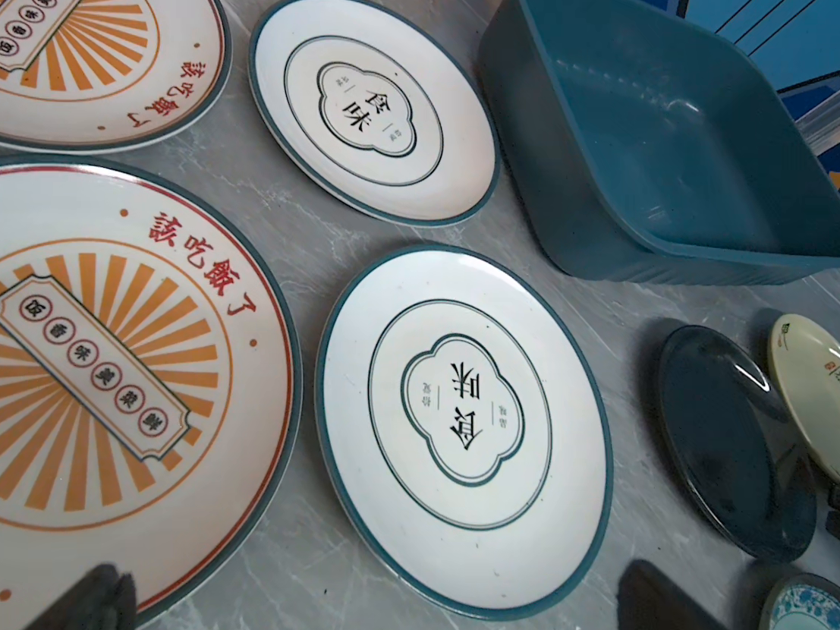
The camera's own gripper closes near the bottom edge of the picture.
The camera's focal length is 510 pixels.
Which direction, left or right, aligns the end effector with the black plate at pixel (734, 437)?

right

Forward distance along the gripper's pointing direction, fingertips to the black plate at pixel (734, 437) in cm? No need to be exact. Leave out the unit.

23

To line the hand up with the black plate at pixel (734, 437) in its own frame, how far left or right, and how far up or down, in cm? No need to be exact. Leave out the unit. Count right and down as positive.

[27, 16]

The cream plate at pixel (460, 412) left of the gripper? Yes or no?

No

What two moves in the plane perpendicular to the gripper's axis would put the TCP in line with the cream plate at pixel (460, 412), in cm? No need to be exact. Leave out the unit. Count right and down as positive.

[5, 9]

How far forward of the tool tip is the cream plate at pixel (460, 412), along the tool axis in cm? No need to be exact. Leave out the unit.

16

